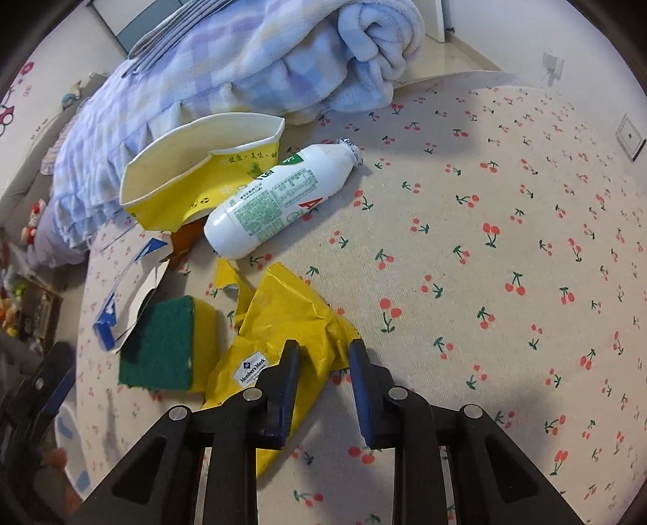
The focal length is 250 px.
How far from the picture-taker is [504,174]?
141 mm

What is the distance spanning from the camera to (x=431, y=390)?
0.112 metres

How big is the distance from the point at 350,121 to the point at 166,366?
24.6 cm

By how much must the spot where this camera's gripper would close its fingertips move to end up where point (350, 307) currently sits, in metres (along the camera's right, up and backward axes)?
(0.013, 0.023, -0.010)

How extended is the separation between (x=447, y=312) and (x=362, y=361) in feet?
0.195

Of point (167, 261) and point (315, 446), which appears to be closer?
point (315, 446)

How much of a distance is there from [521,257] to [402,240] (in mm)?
80

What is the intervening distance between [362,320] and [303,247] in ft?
0.205

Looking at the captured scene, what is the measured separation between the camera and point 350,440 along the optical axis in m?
0.113

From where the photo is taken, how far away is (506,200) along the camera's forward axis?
0.442 feet

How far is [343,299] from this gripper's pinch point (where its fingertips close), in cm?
3.2

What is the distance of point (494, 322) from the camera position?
4.49 inches

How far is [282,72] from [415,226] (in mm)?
150

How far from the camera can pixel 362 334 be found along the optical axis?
0.436 ft

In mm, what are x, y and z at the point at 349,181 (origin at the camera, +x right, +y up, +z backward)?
(18, 74, -170)

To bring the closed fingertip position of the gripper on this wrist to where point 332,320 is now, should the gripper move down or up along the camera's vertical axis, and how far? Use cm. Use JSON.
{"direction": "up", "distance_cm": 1.8}

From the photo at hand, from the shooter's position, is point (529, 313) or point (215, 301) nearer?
point (529, 313)

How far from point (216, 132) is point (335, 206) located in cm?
10.8

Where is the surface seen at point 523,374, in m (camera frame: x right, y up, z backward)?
(0.109, -0.049, -0.099)

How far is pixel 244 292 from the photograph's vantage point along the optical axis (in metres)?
0.149

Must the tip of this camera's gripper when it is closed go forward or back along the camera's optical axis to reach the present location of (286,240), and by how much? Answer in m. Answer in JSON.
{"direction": "forward", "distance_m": 0.039}

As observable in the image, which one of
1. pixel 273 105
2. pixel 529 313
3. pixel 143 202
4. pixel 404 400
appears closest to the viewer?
pixel 404 400

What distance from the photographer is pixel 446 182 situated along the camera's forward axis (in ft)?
0.498

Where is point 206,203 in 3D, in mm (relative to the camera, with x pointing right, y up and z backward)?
(-85, 57, -156)

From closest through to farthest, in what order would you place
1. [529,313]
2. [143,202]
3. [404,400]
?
[404,400] < [529,313] < [143,202]

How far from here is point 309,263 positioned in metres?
0.156

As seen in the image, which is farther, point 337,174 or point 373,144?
point 373,144
